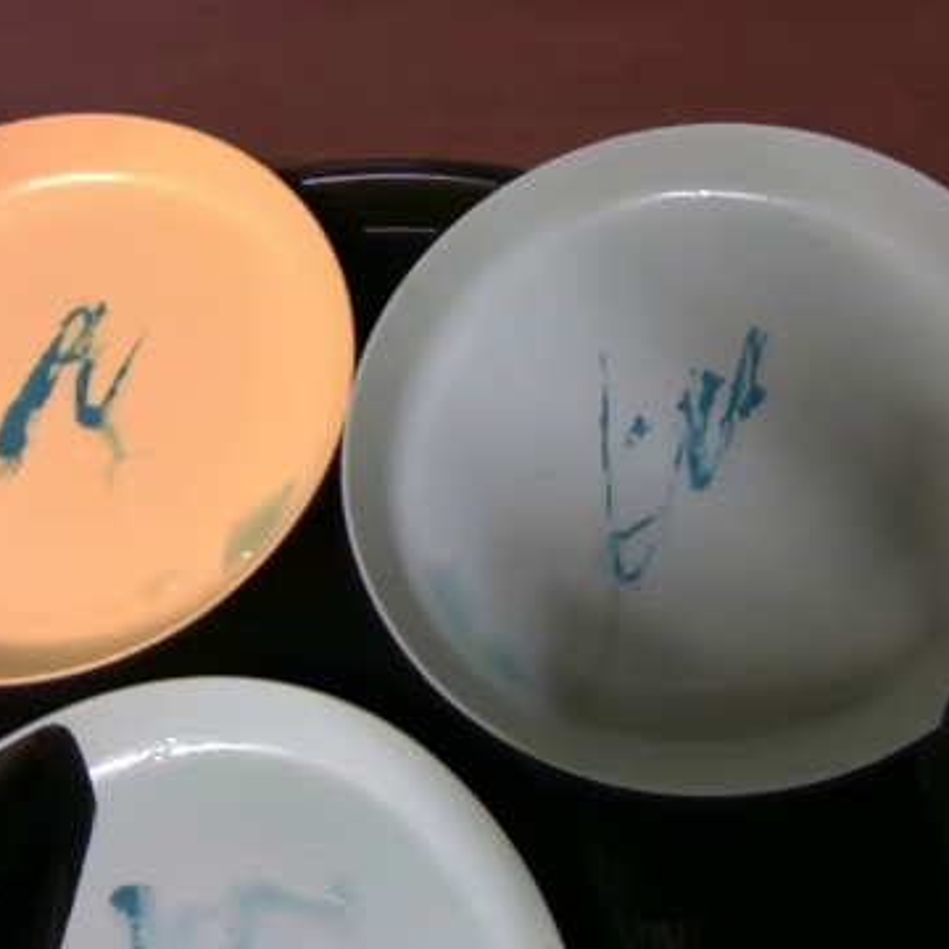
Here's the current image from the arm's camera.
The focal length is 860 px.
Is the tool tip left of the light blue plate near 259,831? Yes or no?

No

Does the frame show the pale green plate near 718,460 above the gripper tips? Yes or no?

Yes

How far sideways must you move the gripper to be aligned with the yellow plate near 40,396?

13.7 cm left

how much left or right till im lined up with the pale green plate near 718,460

6.0 cm right

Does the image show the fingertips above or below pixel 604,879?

Above

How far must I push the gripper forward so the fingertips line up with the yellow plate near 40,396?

17.3 cm

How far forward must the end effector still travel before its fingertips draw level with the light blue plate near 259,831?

7.8 cm

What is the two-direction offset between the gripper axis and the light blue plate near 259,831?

5.5 cm left and 9.3 cm down

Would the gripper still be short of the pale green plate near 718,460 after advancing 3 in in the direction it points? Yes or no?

Yes

